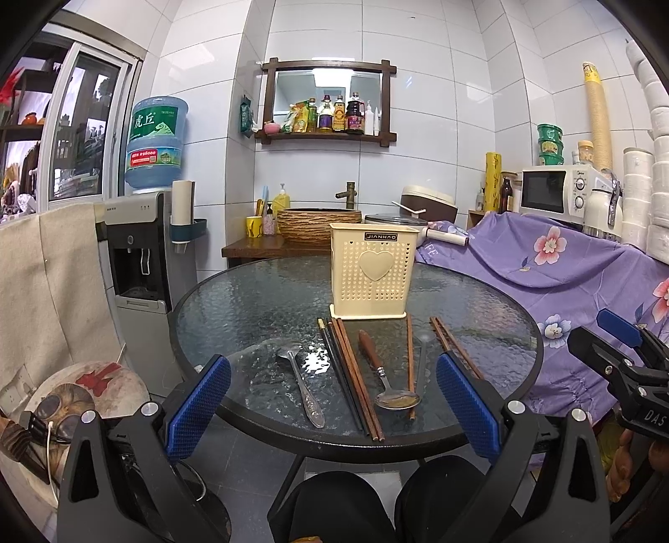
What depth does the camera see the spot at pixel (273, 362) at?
About 31.0 cm.
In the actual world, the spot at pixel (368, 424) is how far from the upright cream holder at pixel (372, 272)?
About 24.9 cm.
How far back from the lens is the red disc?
Red disc not found.
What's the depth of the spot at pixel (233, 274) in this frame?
About 66.2 cm.
